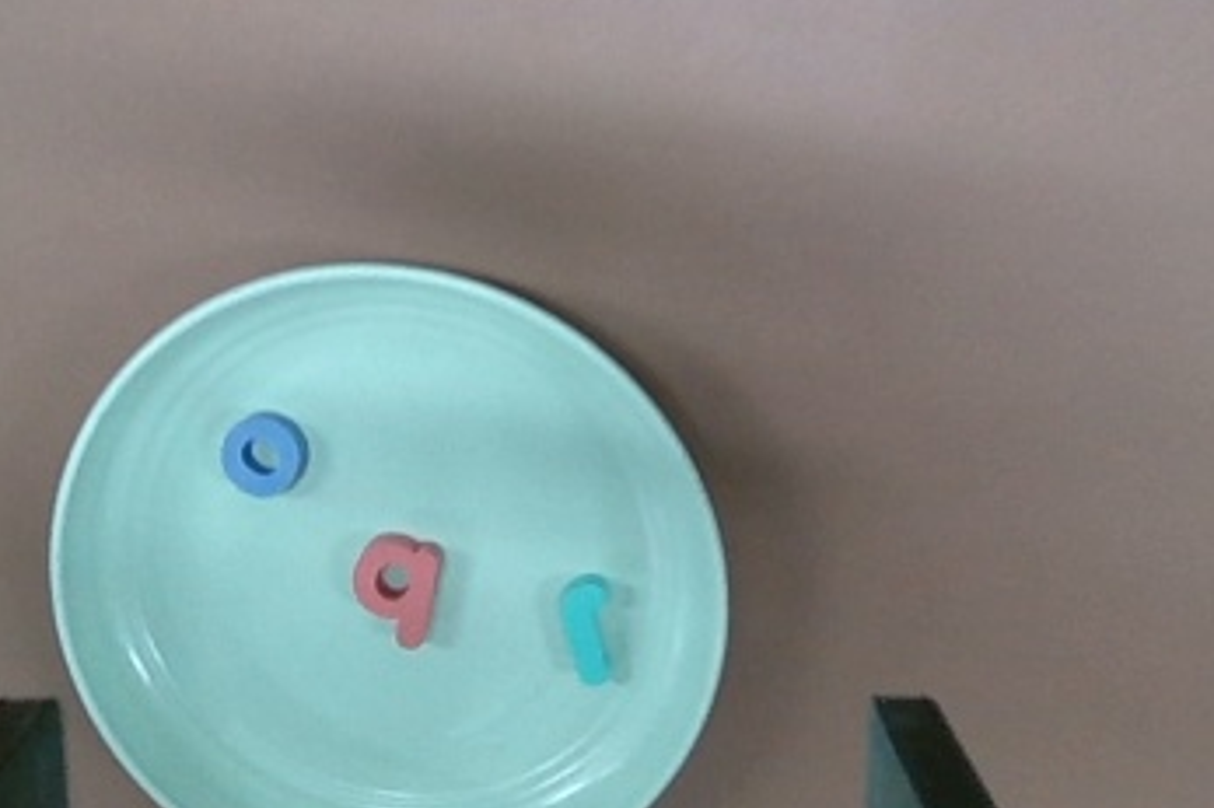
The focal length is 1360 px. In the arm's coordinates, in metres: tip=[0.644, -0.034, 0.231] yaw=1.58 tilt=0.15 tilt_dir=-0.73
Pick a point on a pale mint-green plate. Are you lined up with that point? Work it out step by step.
Pale mint-green plate: pixel (166, 673)
Going straight down, the gripper lands at: (605, 265)
Gap right in the picture ≈ -0.136 m
Gap up in the picture ≈ -0.128 m
Picture right, in the arm's axes = (cos(yaw), sin(yaw)) = (cos(1.58), sin(1.58)) = (-0.009, 1.000)
Picture up, in the arm's axes = (-sin(yaw), cos(yaw)) = (-1.000, -0.009)
Move = gap right × picture right + gap up × picture up = -0.136 × (-0.009, 1.000) + (-0.128) × (-1.000, -0.009) = (0.129, -0.135) m
Target = tip + move = (0.644, -0.034) + (0.129, -0.135) = (0.773, -0.169) m
Length of the move = √(0.129² + (-0.135)²) = 0.187 m
Lined up (within 0.02 m)? 0.187 ≥ 0.02, so no
